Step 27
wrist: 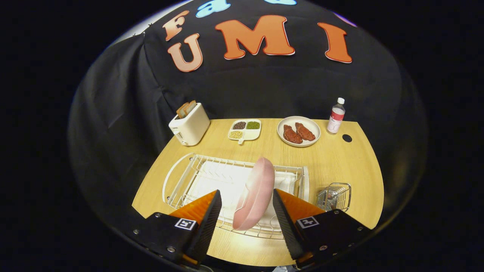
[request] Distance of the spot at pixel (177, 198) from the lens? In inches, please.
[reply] 14 in
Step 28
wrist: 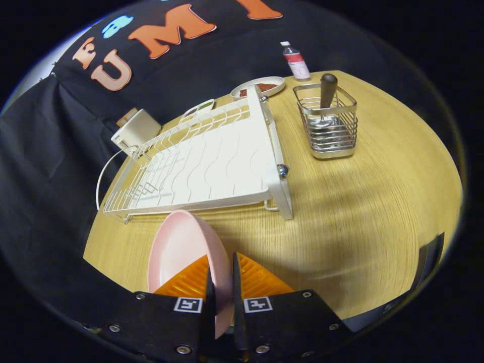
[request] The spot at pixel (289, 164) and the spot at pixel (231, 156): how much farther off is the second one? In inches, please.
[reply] 3 in
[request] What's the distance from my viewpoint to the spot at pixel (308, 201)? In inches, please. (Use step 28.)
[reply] 8 in
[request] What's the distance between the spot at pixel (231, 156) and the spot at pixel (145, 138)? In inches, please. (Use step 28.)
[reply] 18 in
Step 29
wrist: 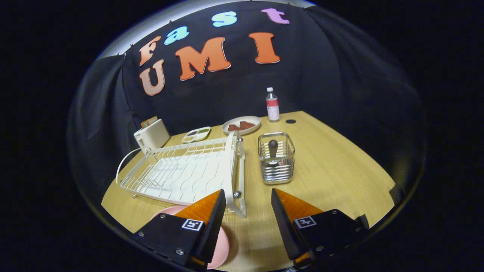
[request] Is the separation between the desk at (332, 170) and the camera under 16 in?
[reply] yes
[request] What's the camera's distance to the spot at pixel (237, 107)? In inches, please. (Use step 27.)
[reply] 27 in
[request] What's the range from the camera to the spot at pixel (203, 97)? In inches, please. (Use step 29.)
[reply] 27 in
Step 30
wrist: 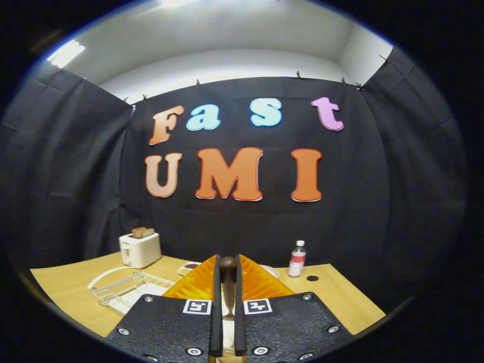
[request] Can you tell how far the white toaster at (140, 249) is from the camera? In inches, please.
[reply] 20 in
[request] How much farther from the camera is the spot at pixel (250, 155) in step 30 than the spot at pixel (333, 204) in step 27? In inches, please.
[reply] 23 in
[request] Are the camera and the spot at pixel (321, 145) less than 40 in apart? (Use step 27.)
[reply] yes
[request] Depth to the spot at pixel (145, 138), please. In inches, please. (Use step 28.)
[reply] 22 in
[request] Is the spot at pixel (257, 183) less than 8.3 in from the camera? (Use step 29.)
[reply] no
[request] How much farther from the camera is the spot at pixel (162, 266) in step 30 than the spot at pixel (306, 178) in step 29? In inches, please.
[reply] 13 in
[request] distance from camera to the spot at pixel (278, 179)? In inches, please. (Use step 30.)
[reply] 30 in
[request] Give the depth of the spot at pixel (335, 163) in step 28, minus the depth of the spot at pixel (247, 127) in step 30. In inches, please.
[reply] -25 in
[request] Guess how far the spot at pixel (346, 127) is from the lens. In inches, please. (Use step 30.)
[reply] 30 in
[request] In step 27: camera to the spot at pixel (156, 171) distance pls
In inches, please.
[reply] 19 in
